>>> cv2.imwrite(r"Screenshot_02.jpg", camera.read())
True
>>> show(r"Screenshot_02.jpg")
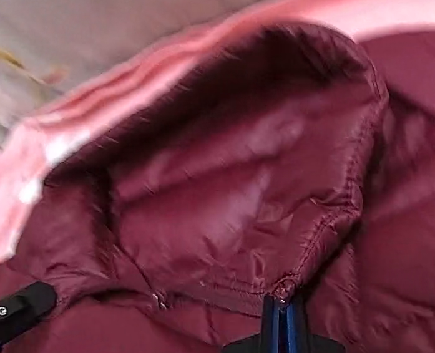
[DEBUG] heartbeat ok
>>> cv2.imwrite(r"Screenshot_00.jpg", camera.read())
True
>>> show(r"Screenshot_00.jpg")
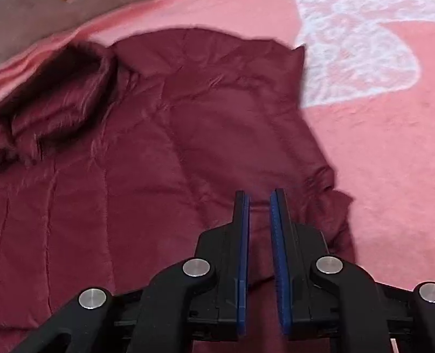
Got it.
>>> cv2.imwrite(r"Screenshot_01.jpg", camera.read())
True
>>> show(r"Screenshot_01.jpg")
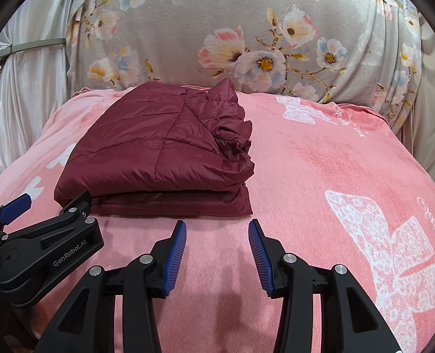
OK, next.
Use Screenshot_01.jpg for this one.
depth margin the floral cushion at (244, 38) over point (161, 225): 0.33 metres
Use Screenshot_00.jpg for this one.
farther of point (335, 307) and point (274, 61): Point (274, 61)
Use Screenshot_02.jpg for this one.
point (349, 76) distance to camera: 0.15 metres
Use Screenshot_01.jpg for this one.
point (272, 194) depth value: 0.22 metres
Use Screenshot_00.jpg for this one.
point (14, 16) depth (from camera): 0.39 metres
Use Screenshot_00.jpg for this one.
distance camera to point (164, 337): 0.06 metres
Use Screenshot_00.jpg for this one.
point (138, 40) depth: 0.29 metres
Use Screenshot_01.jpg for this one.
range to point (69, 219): 0.08 metres
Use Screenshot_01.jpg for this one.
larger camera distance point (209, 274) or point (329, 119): Point (329, 119)
